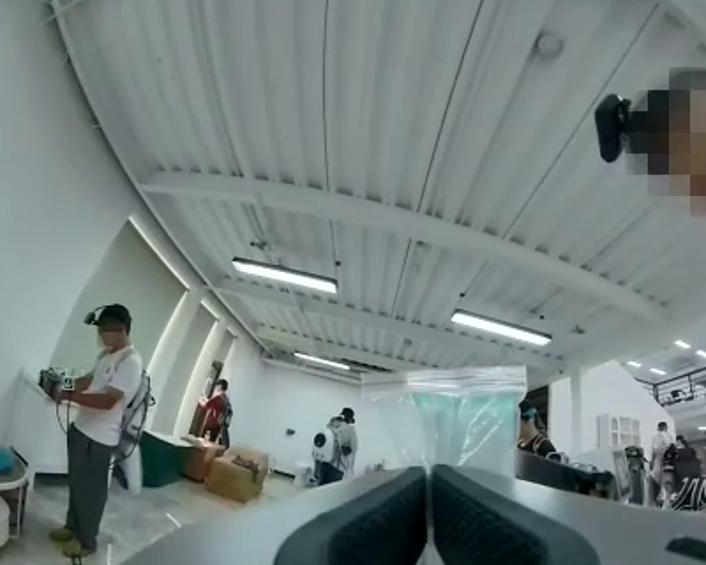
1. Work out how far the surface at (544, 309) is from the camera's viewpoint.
2.54 m
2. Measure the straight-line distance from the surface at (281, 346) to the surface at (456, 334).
3.63 m
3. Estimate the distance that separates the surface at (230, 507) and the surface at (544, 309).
4.55 m
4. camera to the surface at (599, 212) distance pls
1.44 m
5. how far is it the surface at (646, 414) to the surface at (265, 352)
8.17 m
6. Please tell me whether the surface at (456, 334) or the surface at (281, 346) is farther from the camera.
The surface at (281, 346)
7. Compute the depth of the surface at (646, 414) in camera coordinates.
2.67 m
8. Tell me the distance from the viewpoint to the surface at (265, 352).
5.75 m
